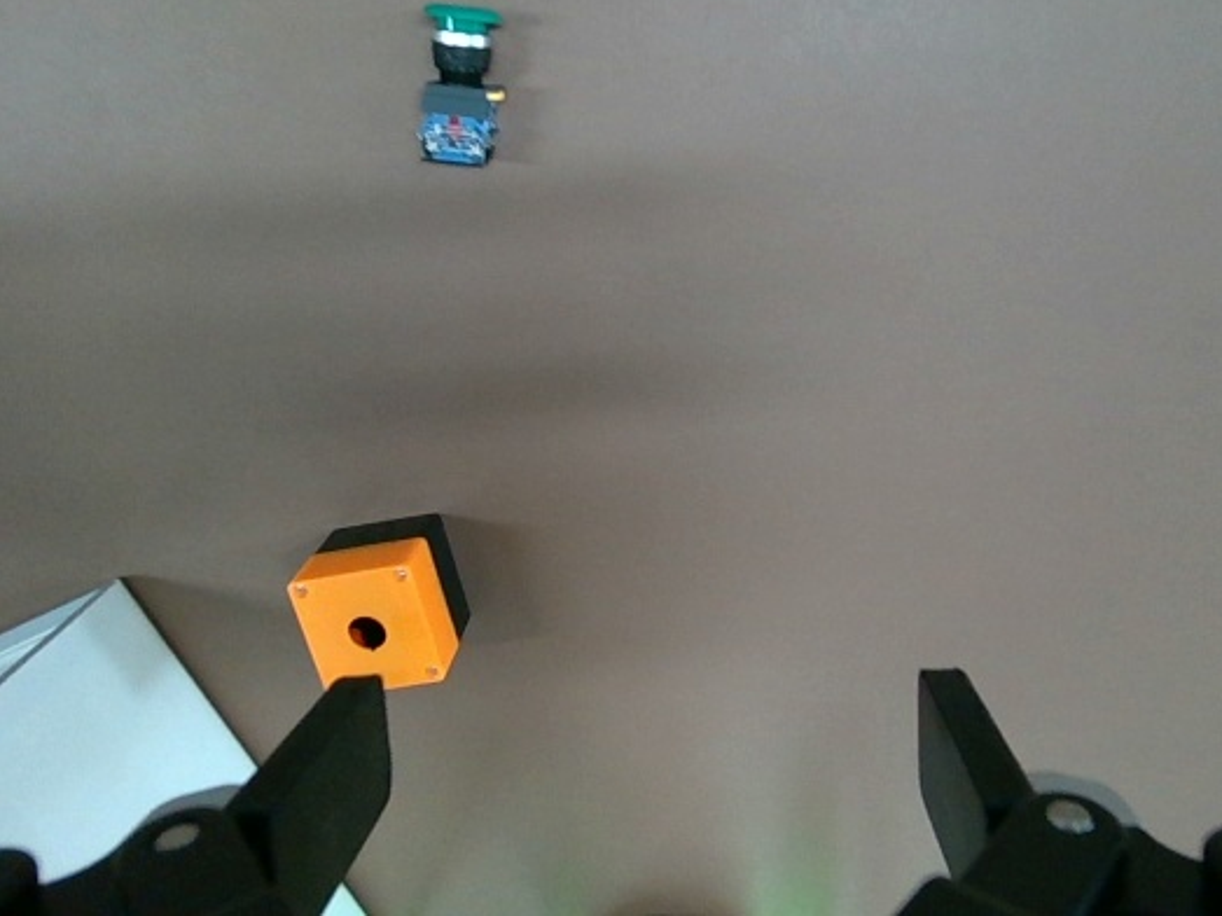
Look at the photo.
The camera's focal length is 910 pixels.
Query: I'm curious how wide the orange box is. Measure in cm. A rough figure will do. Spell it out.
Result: Nine centimetres
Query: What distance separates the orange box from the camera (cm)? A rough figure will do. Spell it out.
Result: Fifty-one centimetres
